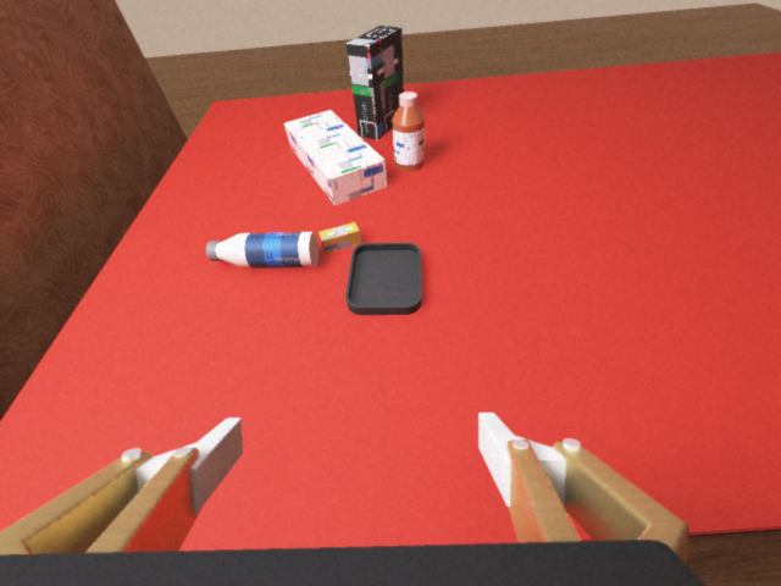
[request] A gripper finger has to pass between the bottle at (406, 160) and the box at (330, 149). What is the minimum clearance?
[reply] 0.05 metres
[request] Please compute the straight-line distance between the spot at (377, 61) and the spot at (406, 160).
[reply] 0.20 metres
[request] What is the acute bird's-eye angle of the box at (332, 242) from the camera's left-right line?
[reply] 19 degrees
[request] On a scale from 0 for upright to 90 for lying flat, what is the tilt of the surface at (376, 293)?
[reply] 90 degrees
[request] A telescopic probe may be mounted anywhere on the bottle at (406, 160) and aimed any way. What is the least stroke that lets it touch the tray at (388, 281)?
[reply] 0.22 metres
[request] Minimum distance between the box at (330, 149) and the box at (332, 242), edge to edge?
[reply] 0.09 metres
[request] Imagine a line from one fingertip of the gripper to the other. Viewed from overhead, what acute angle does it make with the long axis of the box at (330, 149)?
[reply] 62 degrees
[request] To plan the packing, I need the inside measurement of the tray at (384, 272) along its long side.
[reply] 0.11 metres
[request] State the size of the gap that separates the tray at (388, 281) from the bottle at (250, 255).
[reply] 0.05 metres
